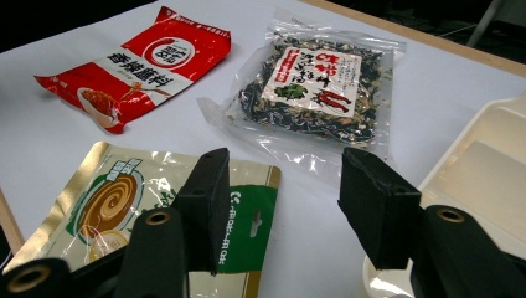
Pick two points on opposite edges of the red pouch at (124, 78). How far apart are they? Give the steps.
Real size ≈ 21.4 cm
Opposite edges: (74, 106), (217, 28)
Apparent size = √((217 − 74)² + (106 − 28)²) = 163 px
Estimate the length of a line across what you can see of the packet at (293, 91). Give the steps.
Real size ≈ 18.1 cm
Opposite edges: (236, 75), (389, 119)
Apparent size = √((389 − 236)² + (119 − 75)²) = 159 px
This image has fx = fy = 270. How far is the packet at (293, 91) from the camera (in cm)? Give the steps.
Depth = focal length × real size / apparent size = 270 × 18.1 / 159 = 30.7 cm
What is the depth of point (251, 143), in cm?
26.9
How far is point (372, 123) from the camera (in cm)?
27.2
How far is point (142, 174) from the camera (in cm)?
24.3
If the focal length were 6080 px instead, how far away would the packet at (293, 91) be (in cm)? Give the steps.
Depth = focal length × real size / apparent size = 6080 × 18.1 / 159 = 692.1 cm
